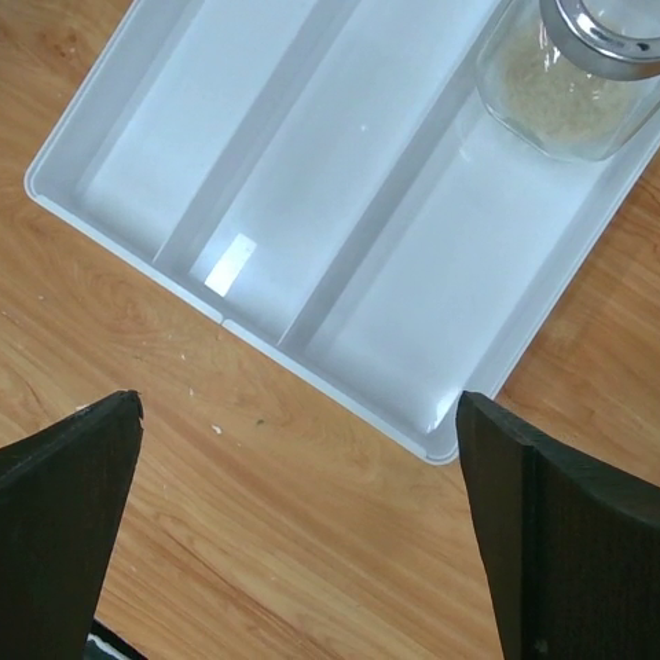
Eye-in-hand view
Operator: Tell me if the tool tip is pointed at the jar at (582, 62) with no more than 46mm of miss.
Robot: Nope.
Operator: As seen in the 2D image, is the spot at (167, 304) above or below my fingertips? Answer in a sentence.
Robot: The spot at (167, 304) appears above the fingertips in the 2D image.
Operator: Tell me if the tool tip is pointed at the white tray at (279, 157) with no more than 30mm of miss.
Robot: Nope.
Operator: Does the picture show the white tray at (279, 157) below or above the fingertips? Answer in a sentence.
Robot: In the picture, the white tray at (279, 157) is above the fingertips.
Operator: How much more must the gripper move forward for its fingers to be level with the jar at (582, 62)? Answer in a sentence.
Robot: The forward offset of the jar at (582, 62) from the gripper's fingertips along the tool axis is 5.6in.
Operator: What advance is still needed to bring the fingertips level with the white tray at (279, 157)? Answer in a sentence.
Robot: In the pointing direction, the distance still to close between the jaws and the white tray at (279, 157) is 8.3in.
